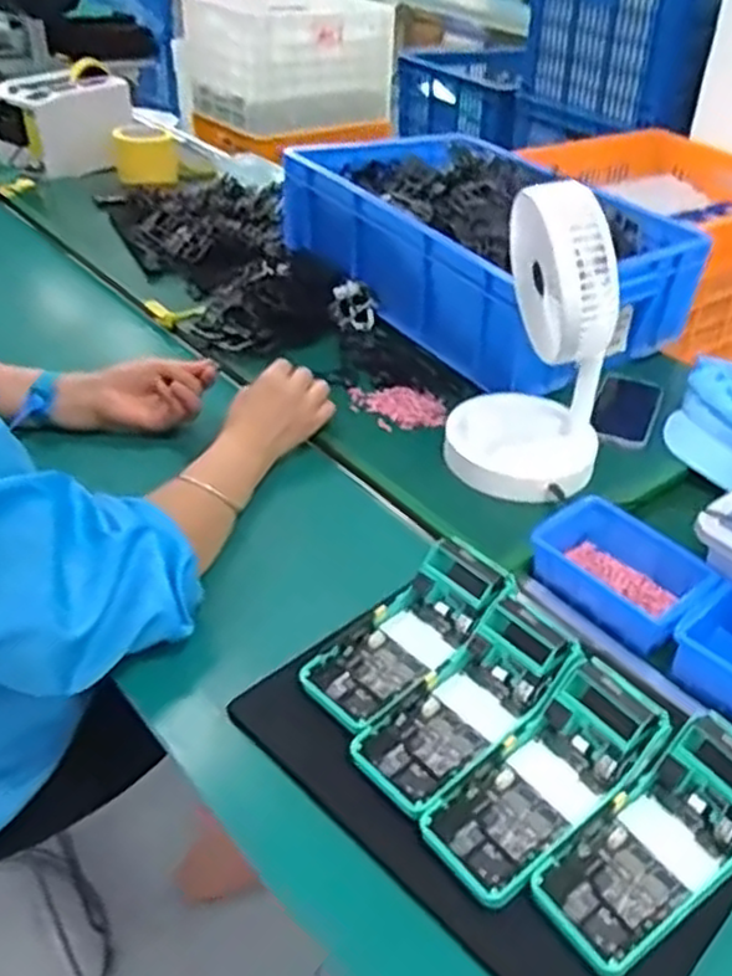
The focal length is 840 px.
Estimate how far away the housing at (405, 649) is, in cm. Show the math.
Opposite edges: (327, 712), (491, 560)
True span ~ 17.6 cm
Span in pixels = sqrt((491 - 327)**2 + (712 - 560)**2) = 224 px
Depth = focal length * true span / span in pixels = 840 * 17.6 / 224 = 66.0 cm
